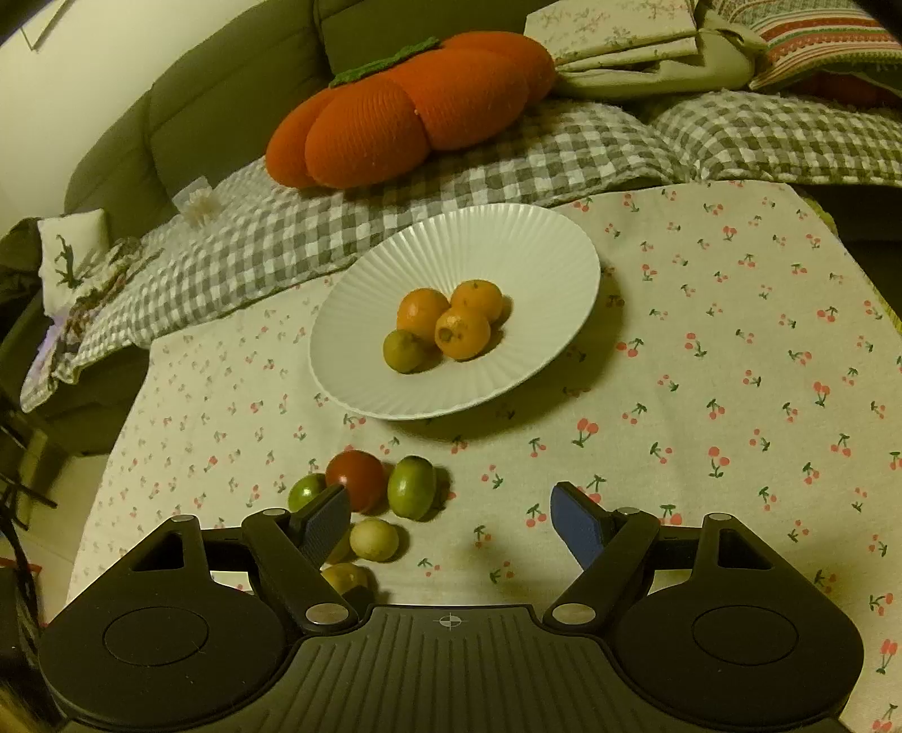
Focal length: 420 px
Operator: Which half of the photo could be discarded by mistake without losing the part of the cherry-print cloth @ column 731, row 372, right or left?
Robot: left
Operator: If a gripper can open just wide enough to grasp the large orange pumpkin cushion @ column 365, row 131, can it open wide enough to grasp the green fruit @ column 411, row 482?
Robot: yes
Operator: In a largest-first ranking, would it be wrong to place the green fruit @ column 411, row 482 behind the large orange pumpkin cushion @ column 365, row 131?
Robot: no
